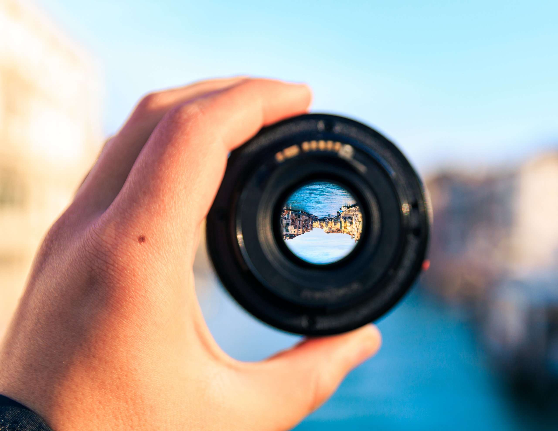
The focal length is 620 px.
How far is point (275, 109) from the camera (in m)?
0.208
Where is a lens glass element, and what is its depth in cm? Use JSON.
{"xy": [321, 222], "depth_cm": 18.7}
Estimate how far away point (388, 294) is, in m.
0.201
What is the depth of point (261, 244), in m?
0.198
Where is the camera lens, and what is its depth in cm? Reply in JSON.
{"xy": [318, 224], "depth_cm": 18.7}
